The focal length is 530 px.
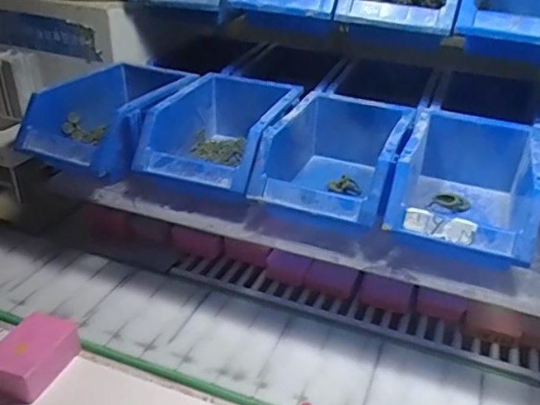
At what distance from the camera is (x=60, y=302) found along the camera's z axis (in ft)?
1.84

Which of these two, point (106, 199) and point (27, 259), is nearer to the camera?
point (106, 199)

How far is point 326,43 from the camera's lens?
73.2 cm

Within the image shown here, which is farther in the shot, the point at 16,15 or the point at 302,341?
the point at 16,15

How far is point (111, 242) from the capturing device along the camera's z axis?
0.64 m

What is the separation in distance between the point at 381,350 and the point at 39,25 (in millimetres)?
628

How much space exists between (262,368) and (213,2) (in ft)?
1.33

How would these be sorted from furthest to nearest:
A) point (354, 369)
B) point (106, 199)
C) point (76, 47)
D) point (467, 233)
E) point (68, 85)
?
point (76, 47) > point (68, 85) > point (106, 199) > point (354, 369) > point (467, 233)

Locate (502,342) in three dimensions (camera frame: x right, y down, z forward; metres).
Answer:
(0.232, 0.140, 0.518)

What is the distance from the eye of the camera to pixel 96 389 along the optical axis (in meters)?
0.47

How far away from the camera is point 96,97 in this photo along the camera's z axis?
64.7 cm

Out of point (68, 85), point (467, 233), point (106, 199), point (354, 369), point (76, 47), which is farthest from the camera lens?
point (76, 47)

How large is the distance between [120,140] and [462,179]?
1.204ft

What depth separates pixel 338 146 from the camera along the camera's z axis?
24.72 inches

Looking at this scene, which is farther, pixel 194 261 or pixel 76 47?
pixel 76 47

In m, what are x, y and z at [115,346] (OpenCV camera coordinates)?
(-0.146, 0.137, 0.507)

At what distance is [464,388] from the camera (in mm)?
470

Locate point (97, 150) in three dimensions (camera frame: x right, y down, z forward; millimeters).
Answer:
(-174, -52, 542)

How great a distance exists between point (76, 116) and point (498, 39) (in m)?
0.47

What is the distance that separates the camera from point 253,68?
2.455ft

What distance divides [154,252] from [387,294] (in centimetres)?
27.6

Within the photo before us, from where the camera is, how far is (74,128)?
627mm

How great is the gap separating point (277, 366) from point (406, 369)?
4.74 inches
